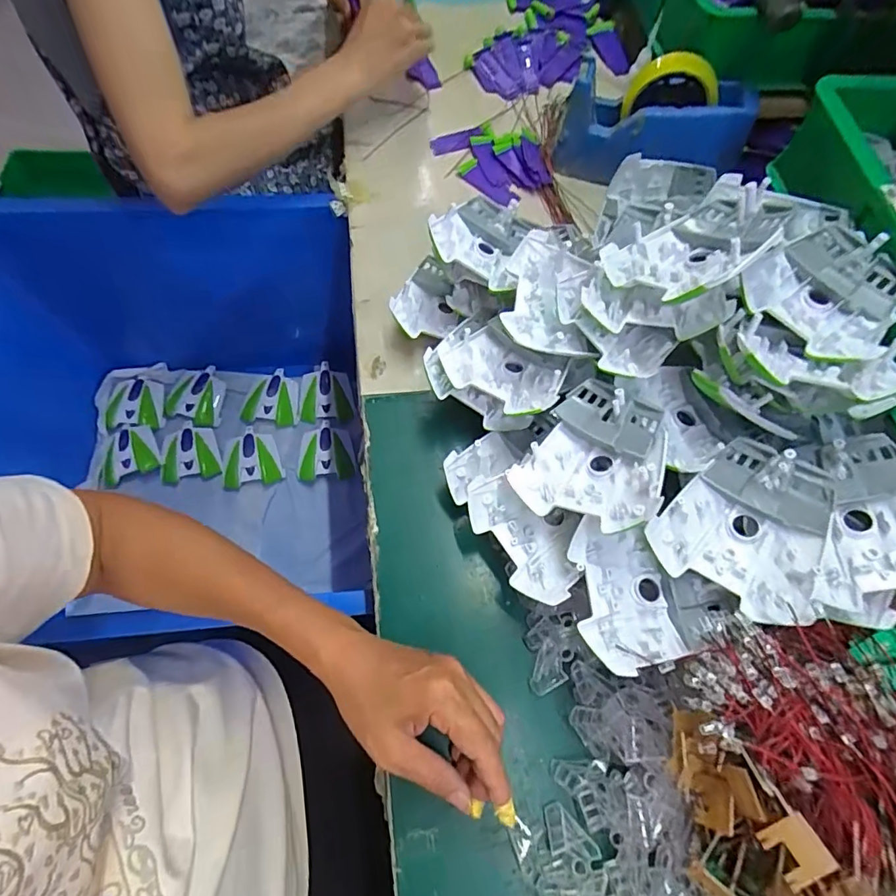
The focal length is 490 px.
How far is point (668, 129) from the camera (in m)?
0.50
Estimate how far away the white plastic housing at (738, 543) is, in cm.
32.4
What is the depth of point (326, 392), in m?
0.85
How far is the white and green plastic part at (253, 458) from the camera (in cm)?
81.2
